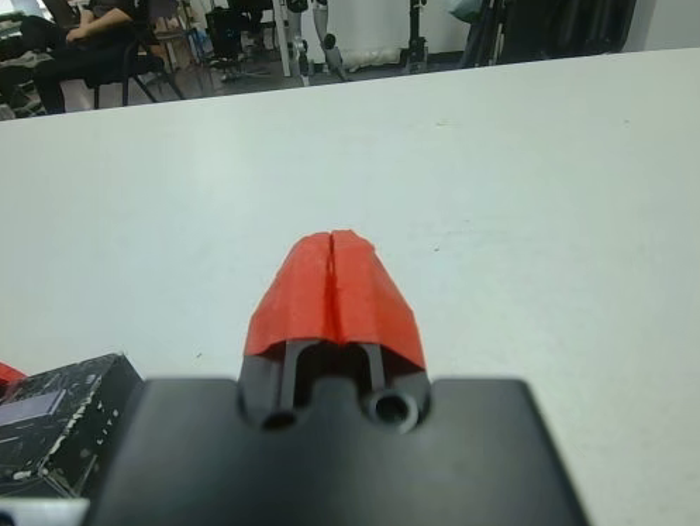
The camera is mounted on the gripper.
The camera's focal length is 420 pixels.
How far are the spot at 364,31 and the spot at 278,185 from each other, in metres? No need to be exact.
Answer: ~3.00 m
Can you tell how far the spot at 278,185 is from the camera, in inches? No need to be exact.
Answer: ~15 in
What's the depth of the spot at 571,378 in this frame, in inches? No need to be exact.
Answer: ~7 in
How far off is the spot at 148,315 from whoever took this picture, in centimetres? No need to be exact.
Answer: ~24 cm
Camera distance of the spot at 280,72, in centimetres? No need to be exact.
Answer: ~332 cm
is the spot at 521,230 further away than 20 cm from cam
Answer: yes
